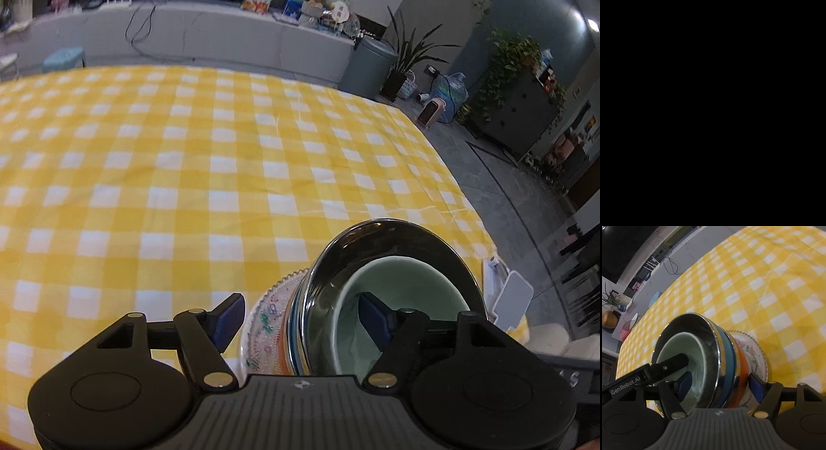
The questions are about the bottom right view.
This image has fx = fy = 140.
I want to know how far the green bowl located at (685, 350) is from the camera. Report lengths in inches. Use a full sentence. The depth of the green bowl located at (685, 350) is 6.3 in.
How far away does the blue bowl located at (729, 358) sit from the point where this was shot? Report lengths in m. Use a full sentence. The blue bowl located at (729, 358) appears at a camera distance of 0.116 m.
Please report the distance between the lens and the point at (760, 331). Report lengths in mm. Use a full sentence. The distance between the lens and the point at (760, 331) is 228 mm.
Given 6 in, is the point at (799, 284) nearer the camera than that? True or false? False
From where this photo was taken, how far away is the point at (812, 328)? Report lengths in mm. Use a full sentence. From where the picture was taken, the point at (812, 328) is about 171 mm away.
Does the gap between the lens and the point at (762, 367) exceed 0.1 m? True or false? True
